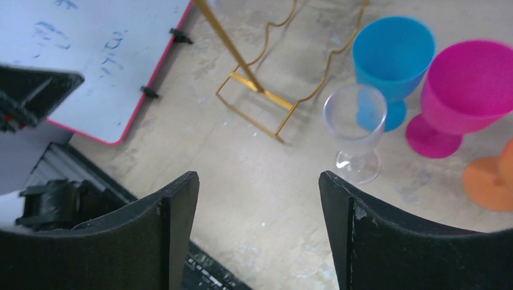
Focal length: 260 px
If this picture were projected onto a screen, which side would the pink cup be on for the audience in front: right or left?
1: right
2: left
1
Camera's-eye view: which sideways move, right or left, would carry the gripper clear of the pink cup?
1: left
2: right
1
